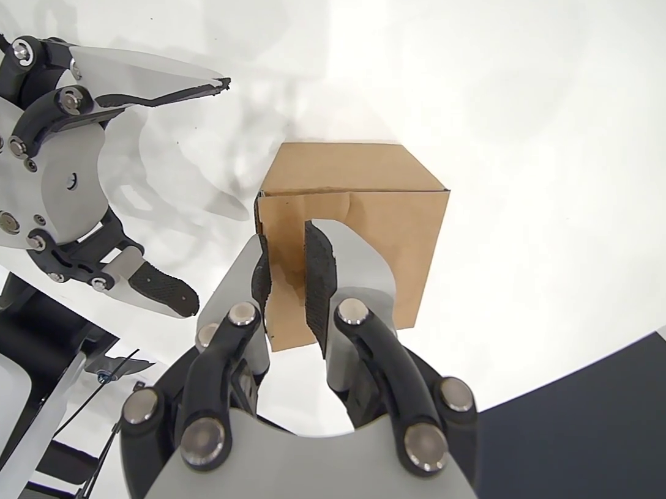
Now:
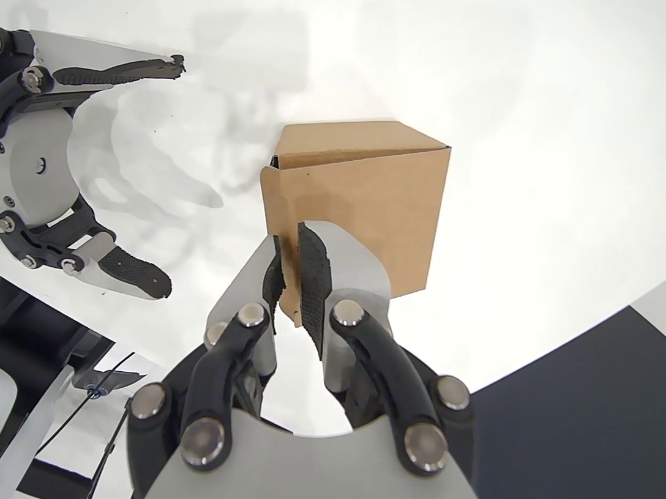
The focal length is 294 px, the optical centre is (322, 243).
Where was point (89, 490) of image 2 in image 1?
[95, 469]
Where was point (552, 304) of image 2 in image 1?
[575, 328]
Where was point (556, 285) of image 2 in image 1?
[581, 310]
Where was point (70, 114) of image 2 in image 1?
[103, 127]
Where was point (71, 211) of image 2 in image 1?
[100, 224]
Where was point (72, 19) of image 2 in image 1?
[101, 21]
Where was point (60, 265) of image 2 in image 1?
[90, 283]
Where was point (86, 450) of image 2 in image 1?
[94, 430]
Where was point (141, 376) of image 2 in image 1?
[150, 364]
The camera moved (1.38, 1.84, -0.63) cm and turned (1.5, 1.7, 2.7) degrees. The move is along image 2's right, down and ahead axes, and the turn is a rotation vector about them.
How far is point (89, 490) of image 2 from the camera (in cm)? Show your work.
Match in image 1: (95, 469)
Lens distortion: too large to triangulate
Depth ≈ 122.6 cm
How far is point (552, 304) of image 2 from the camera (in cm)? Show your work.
Match in image 1: (575, 328)
Lens distortion: too large to triangulate
Depth ≈ 29.4 cm
